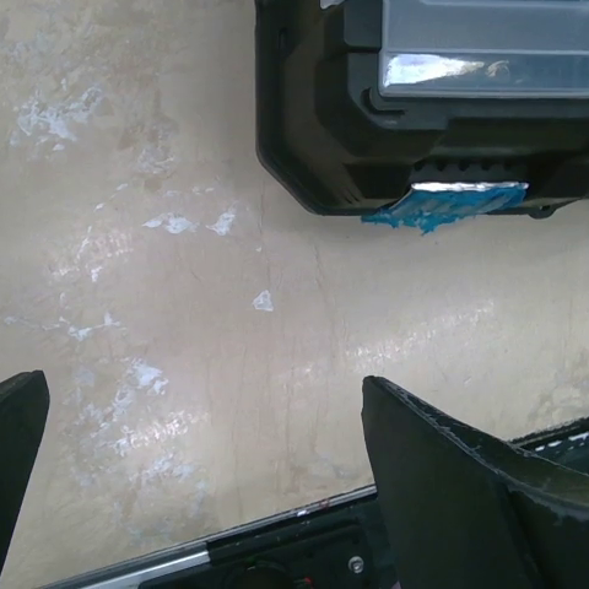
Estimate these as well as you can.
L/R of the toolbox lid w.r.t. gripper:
Right.
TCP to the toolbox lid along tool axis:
133 mm.
